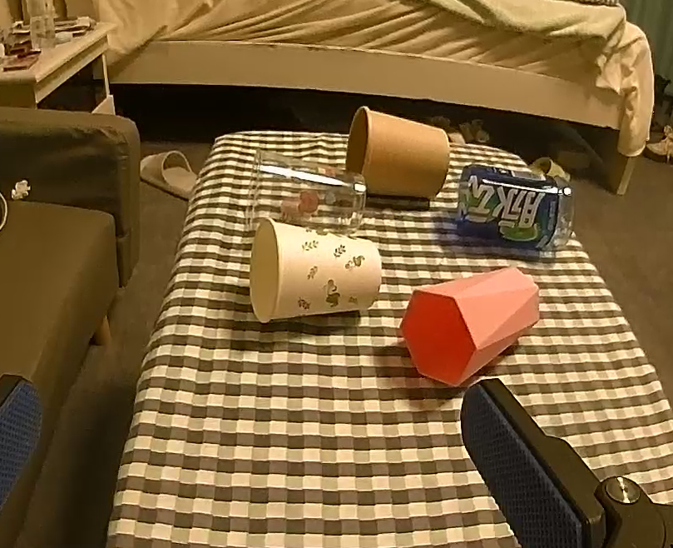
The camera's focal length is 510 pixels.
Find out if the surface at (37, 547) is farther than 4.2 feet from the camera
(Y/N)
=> N.
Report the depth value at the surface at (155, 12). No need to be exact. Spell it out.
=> Four feet.
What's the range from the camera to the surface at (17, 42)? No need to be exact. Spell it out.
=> Three feet.
